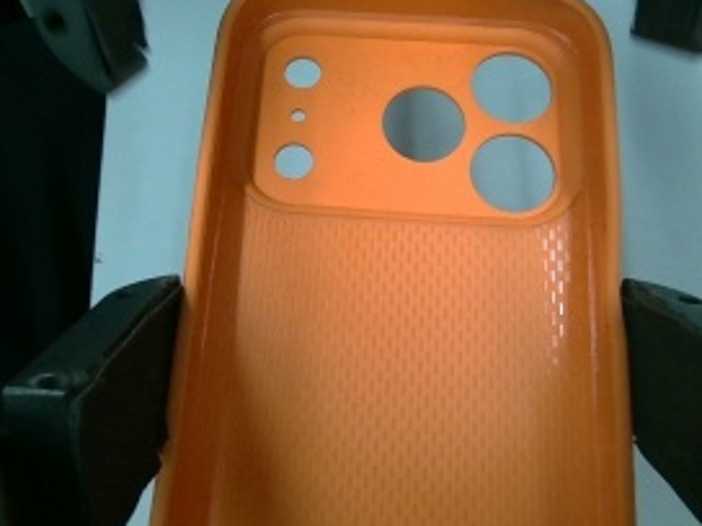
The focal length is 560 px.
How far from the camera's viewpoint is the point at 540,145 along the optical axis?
98mm

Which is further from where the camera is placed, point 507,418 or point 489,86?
point 489,86

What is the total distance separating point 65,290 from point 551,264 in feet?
0.737

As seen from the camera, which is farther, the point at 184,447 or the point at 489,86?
the point at 489,86

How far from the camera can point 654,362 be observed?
80mm

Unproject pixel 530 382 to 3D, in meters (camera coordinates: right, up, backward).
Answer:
(0.028, -0.019, -0.088)

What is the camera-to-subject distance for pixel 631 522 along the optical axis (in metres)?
0.079

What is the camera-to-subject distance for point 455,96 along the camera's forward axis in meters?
0.099

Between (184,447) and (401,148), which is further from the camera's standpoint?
(401,148)

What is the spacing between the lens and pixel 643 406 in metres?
0.082

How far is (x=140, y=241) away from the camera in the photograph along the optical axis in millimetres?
191

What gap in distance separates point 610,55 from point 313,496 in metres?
0.086

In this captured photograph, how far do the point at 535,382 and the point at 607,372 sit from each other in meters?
0.011

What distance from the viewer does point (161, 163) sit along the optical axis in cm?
19.8

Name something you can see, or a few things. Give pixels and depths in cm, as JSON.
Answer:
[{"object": "orange case", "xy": [414, 382], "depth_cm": 8.8}]

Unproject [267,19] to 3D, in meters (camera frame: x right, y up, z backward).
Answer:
(-0.015, 0.044, -0.100)

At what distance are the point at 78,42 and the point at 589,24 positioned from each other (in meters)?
0.086

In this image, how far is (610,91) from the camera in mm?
93
